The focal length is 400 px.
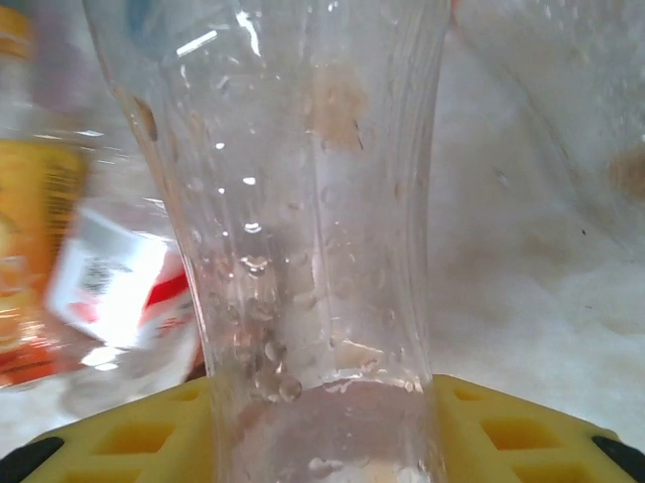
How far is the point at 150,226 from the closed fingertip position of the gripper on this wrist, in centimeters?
10.9

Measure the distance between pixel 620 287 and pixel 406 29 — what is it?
0.148 meters

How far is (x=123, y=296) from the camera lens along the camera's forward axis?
164mm

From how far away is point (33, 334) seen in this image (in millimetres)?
194

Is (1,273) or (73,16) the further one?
(73,16)

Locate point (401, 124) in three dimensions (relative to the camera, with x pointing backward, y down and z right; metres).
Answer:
(-0.185, -0.057, 0.037)

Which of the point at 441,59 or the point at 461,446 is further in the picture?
the point at 441,59

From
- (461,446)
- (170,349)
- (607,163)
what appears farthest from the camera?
(170,349)

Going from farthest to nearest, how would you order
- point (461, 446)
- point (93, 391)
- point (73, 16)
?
point (73, 16) → point (93, 391) → point (461, 446)

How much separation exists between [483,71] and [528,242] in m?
0.079

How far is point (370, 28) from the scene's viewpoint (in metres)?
0.188

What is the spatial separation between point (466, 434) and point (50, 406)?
11.30 inches

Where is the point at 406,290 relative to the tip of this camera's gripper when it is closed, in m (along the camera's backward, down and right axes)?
(-0.090, -0.015, 0.038)

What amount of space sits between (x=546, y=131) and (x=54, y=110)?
0.284 metres

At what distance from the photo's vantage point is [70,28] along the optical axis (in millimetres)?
247

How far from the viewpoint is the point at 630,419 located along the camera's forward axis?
0.162 metres

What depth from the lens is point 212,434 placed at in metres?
0.077

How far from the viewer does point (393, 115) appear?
0.185 meters

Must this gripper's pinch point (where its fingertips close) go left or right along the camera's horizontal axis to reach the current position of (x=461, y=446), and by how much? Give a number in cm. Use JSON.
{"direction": "right", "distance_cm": 2.3}

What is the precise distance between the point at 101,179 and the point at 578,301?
0.866 feet

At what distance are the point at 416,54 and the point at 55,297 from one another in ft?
0.643

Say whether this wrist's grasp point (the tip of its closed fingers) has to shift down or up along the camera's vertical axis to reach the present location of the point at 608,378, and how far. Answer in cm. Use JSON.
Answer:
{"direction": "down", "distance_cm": 2.0}

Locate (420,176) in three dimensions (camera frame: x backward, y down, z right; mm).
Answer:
(-186, -32, 46)

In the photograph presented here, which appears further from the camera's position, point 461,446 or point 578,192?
point 578,192

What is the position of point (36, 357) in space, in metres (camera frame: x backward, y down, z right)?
(-0.195, 0.056, -0.142)

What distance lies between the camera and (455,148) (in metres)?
0.181

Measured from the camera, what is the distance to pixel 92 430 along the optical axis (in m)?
0.066
